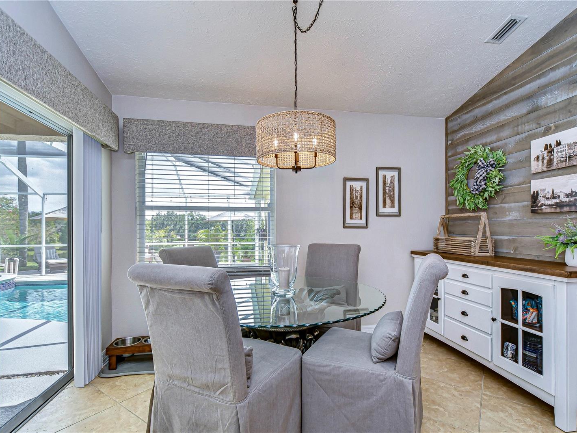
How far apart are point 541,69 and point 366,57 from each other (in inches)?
54.7

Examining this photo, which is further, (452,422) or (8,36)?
(452,422)

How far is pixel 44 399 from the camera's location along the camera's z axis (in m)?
2.10

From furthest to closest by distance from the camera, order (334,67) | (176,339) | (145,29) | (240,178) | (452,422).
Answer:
(240,178) > (334,67) > (145,29) > (452,422) > (176,339)

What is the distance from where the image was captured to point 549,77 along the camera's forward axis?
93.3 inches

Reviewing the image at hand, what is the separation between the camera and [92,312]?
2.49m

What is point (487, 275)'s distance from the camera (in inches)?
94.3

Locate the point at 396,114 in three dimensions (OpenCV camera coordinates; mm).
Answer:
(1228, -1153, 3476)

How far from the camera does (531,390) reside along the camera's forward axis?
2.01m

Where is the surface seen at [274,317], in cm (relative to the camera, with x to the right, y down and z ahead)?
(-7, 53, 163)

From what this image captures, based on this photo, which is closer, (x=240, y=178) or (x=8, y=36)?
(x=8, y=36)

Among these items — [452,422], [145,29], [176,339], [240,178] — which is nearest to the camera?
[176,339]

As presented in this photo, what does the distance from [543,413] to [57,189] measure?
3625 millimetres

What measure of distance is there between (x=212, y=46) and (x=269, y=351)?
7.34 ft

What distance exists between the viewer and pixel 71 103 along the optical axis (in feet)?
6.72

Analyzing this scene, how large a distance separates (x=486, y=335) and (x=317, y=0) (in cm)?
274

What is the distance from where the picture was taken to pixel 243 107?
10.5 ft

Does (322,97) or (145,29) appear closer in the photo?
(145,29)

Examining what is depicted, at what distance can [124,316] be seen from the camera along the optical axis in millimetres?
2960

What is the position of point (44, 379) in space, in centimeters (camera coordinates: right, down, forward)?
(-163, 109, 212)

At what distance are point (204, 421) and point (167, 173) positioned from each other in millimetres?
2281

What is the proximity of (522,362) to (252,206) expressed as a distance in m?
2.51

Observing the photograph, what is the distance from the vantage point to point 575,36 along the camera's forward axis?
2.18 m
